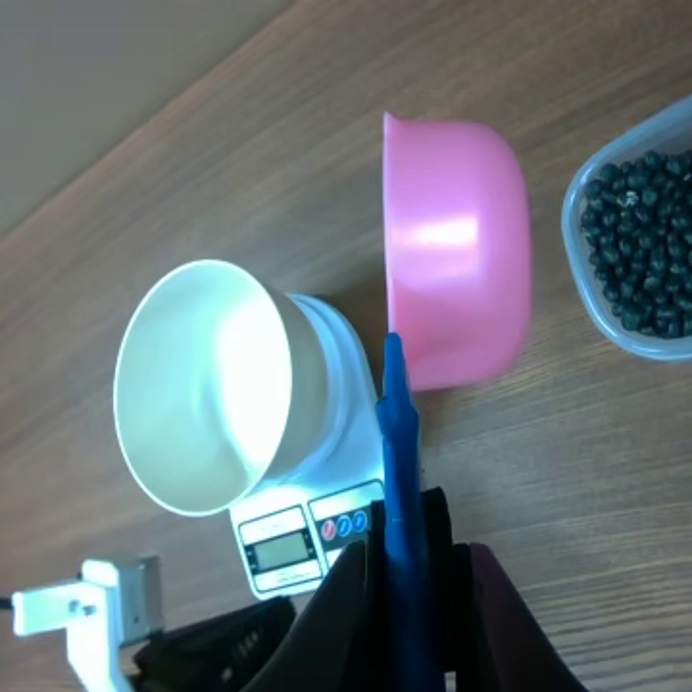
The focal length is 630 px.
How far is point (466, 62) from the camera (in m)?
0.448
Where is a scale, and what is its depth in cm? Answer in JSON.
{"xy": [300, 518], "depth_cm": 45.5}
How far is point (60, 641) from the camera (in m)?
0.617
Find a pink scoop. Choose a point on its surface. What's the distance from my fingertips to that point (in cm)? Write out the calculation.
Where the fingertips would meet: at (418, 574), depth ≈ 9.5 cm
Pink scoop: at (458, 271), depth ≈ 13.7 cm
Forward = object depth − fingertip depth = 13.7 − 9.5 = 4.2 cm
Right of the fingertips ≈ 0.9 cm
Down from the fingertips ≈ -5.1 cm
Total distance = √(forward² + right² + down²) = √(4.2² + 0.9² + (-5.1)²) = 6.7 cm
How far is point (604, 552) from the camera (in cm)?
36.9
